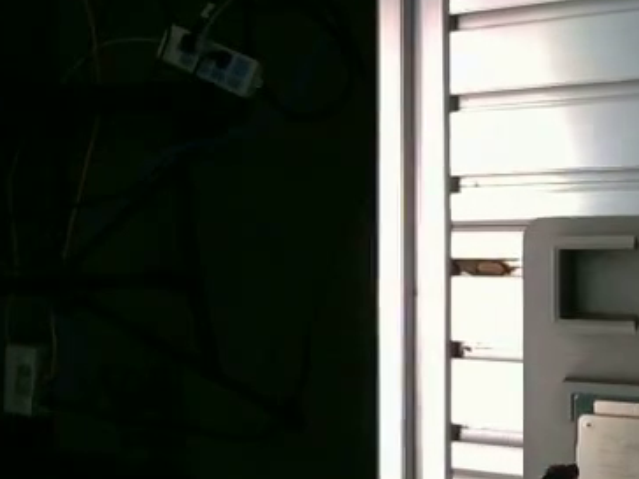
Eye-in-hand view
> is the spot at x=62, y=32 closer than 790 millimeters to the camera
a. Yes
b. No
b
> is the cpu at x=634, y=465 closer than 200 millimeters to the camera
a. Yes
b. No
b
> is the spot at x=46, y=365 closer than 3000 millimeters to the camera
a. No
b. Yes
b
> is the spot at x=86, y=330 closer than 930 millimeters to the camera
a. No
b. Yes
a
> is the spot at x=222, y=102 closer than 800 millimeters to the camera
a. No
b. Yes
a
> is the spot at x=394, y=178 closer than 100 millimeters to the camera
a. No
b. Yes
a
